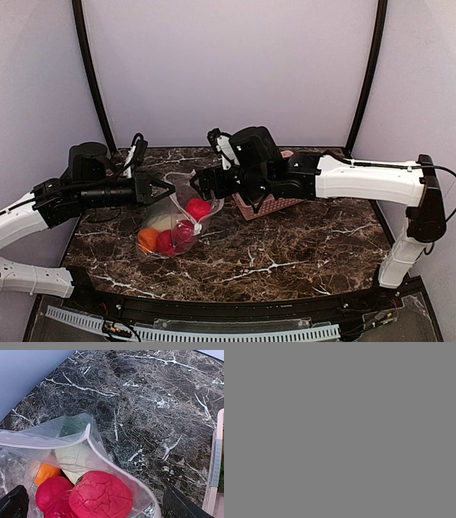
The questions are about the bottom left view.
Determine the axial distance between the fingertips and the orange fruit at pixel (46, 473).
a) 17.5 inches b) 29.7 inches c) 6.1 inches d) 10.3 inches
c)
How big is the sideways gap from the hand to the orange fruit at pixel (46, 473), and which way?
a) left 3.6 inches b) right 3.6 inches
a)
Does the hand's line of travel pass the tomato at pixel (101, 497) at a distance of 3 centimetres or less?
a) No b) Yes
a)
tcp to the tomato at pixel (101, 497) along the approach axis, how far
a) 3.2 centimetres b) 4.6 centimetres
b)
